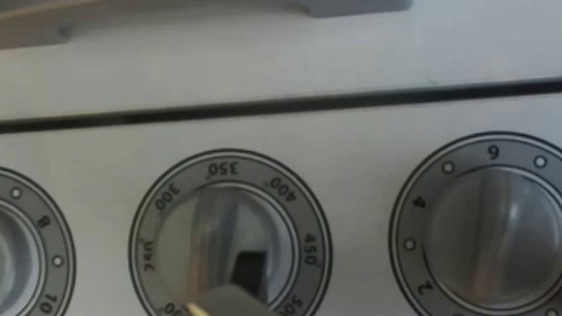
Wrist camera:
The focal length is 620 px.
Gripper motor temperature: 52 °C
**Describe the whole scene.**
A white appliance front, apparently a stove, has three round knobs surrounded by grey rings with printed numbers, and the middle one is marked with temperatures. A dark gap runs across the panel above the knobs, and part of a grey handle shows at the top. Something dark and blurry, possibly the gripper's tip, is in front of the middle knob.

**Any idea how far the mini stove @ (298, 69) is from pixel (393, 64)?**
2.5 centimetres

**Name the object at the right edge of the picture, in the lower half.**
a round control knob

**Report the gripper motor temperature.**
The gripper motor temperature is 52 °C.

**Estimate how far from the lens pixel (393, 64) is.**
16.4 centimetres

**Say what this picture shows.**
A close-up of a white stove's front panel with round dials marked with numbers.

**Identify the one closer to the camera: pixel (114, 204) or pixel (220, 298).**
pixel (220, 298)

